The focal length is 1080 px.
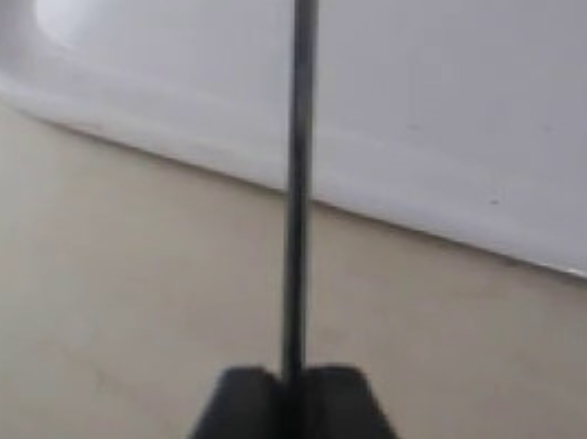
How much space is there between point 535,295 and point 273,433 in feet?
0.512

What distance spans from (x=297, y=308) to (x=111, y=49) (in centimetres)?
8.1

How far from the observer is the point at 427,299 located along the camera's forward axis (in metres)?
0.250

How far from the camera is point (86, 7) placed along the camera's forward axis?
276mm

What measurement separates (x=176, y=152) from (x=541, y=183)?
8.6 centimetres

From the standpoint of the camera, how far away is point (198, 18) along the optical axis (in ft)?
0.882

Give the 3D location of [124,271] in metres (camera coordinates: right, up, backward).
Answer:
(-0.041, -0.012, -0.265)

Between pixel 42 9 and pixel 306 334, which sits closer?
pixel 306 334

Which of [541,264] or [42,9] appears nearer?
[541,264]

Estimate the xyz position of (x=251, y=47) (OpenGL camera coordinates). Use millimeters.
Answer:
(-10, 43, -265)

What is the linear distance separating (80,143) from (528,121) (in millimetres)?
110

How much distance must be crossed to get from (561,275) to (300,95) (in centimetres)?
7.4

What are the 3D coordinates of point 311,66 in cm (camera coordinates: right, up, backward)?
(0.4, 3.7, -26.1)

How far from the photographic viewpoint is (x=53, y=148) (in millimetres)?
273

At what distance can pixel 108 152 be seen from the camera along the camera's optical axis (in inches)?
10.62

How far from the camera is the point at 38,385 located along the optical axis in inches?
10.45

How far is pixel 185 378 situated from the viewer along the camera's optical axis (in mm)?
259

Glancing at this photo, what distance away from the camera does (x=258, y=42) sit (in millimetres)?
265

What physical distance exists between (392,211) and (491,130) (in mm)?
30

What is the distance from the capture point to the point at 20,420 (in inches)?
10.44
